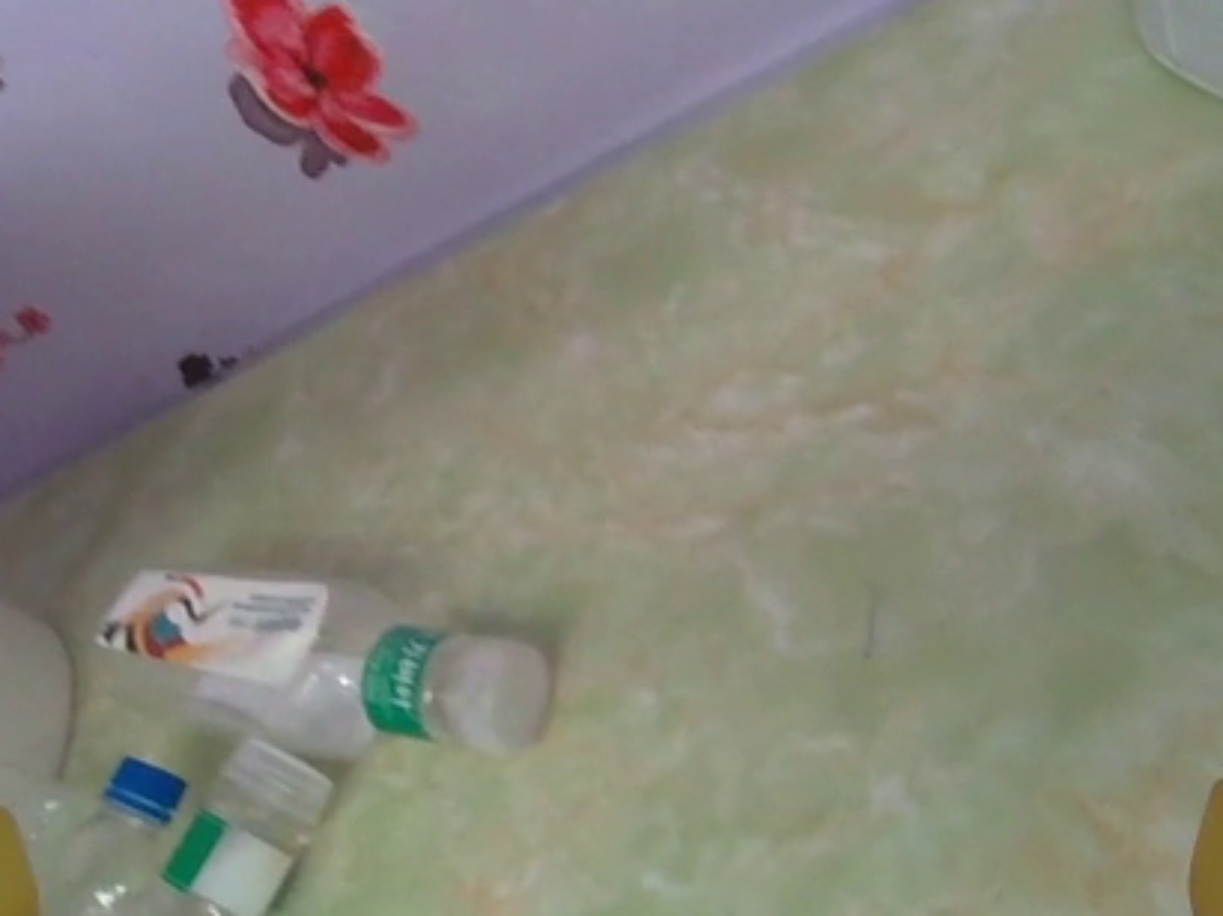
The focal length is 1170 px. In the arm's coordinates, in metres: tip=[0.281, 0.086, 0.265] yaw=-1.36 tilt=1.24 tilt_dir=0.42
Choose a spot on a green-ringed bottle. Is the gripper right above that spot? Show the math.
Green-ringed bottle: pixel (326, 666)
Where the gripper would land: below the image
Error right in the image ≈ -0.239 m
Error up in the image ≈ 0.186 m
Image right, in the arm's axes = (cos(yaw), sin(yaw)) = (cos(-1.36), sin(-1.36)) = (0.209, -0.978)
Image up, in the arm's axes = (-sin(yaw), cos(yaw)) = (0.978, 0.209)
Move = error right × image right + error up × image up = -0.239 × (0.209, -0.978) + 0.186 × (0.978, 0.209) = (0.132, 0.273) m
Target = tip + move = (0.281, 0.086) + (0.132, 0.273) = (0.413, 0.359) m
Length of the move = √(0.132² + 0.273²) = 0.303 m
Lined up (within 0.02 m)? 0.303 ≥ 0.02, so no
